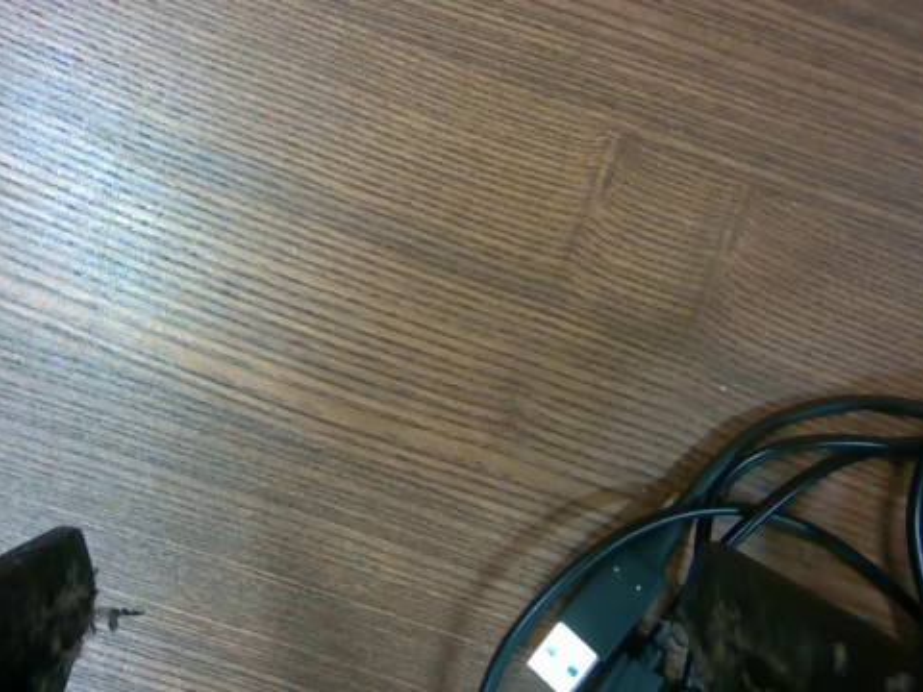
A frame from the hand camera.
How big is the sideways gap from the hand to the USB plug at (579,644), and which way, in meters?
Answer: Right by 0.045 m.
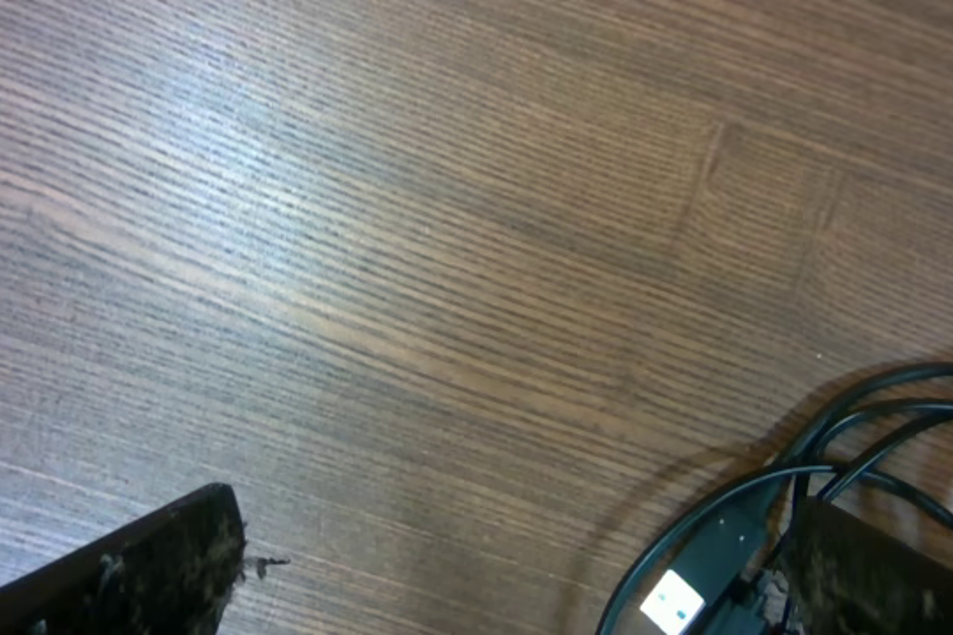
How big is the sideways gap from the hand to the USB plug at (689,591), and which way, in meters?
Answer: Right by 0.045 m.
